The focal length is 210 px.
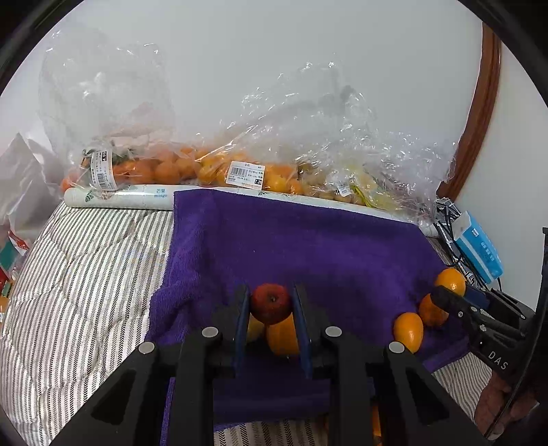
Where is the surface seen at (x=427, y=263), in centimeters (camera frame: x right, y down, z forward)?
(23.4, 3.8, 24.6)

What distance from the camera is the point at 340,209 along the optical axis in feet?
0.860

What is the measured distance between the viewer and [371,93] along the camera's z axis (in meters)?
0.309

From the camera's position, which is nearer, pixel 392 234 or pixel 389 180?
pixel 392 234

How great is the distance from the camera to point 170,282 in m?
0.136

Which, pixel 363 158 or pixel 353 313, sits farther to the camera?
pixel 363 158

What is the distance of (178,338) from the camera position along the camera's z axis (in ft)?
0.360

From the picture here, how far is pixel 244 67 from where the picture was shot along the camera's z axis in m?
0.238

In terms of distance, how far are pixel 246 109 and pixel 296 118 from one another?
0.264 feet

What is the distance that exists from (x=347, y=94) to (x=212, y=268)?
37.8cm

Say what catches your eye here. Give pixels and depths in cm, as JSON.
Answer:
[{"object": "purple towel", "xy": [308, 247], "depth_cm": 24.2}, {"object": "orange fruit", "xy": [282, 337], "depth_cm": 13.4}, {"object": "red apple", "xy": [271, 302], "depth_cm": 10.7}]

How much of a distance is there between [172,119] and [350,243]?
31.8cm

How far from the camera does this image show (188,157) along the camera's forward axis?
0.303 meters

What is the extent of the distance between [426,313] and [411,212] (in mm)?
193

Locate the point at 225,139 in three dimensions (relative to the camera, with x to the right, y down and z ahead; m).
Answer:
(-0.069, -0.154, 0.297)

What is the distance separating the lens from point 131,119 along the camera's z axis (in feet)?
0.636

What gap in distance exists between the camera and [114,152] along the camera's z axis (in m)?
0.223

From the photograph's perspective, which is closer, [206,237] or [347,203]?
[206,237]
